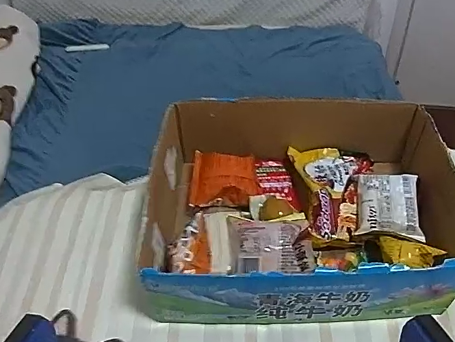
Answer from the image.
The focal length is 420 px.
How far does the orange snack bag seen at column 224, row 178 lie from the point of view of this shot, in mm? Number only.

516

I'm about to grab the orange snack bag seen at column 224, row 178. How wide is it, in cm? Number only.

8.5

